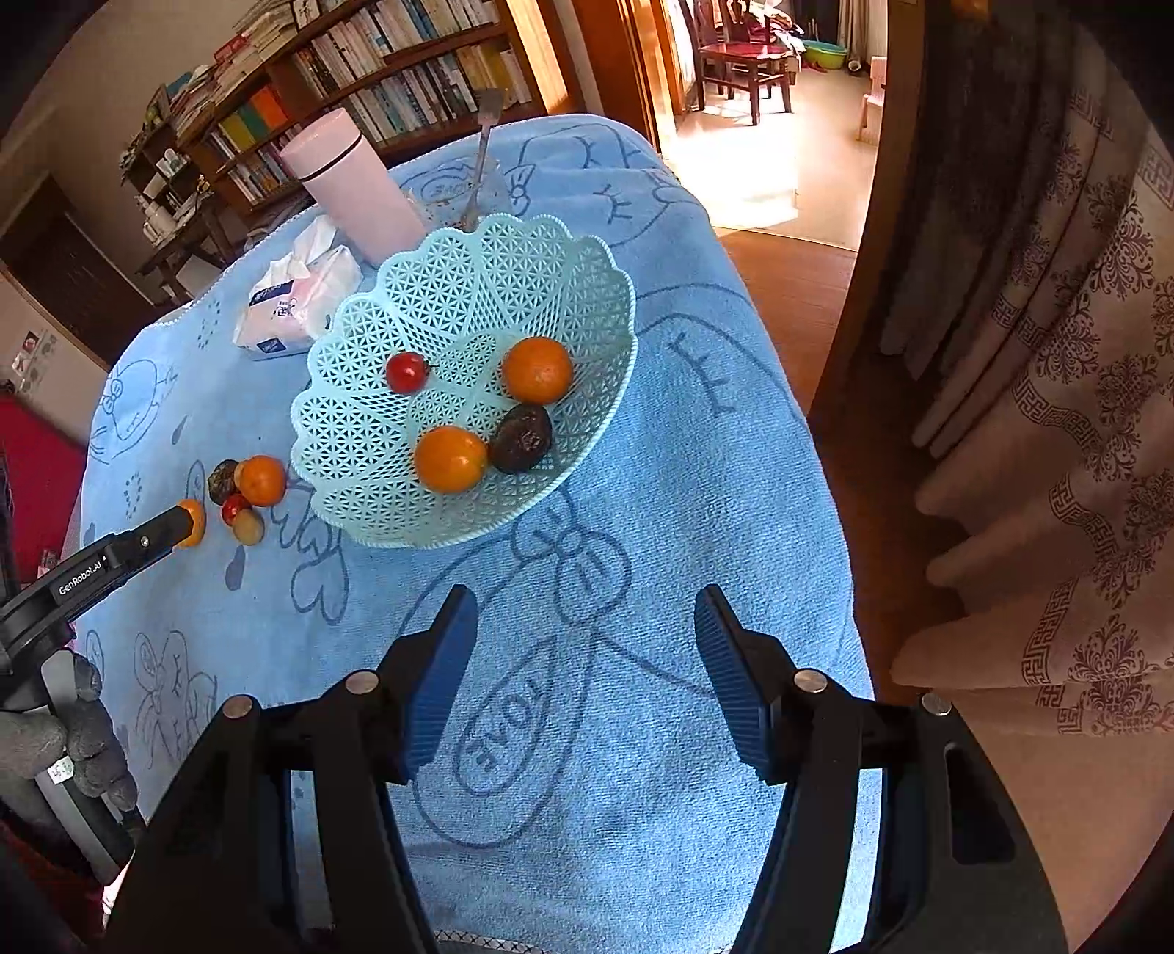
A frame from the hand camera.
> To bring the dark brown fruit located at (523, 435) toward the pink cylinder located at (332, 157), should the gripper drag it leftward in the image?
yes
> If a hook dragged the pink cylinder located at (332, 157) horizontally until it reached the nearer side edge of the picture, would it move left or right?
left
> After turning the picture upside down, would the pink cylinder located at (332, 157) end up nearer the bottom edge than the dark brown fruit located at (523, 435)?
yes
